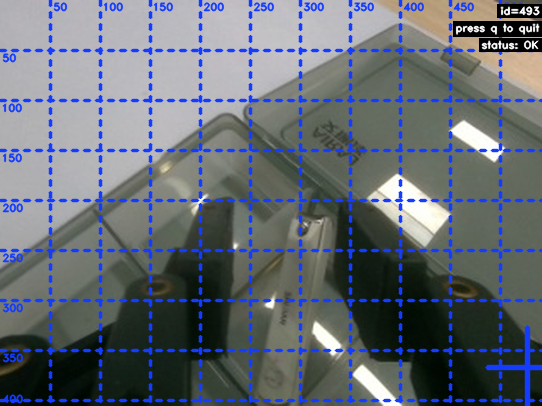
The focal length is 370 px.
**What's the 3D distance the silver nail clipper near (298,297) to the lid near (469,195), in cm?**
~10.8 cm

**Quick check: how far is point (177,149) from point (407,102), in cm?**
It comes to 13.1 cm.

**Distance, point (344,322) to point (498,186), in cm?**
About 10.3 cm, straight-line.

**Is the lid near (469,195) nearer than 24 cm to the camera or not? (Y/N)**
Y

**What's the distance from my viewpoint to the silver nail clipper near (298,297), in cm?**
Roughly 12.5 cm from the viewpoint.

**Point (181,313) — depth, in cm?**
Estimated at 6.1 cm.

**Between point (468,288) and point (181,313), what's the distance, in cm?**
About 5.2 cm apart.

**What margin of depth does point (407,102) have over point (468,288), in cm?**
It's 13.3 cm deeper.

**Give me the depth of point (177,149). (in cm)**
I'd estimate 14.1 cm.

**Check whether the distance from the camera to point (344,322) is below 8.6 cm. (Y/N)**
N

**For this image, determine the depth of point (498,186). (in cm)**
Point (498,186) sits about 18.3 cm away.

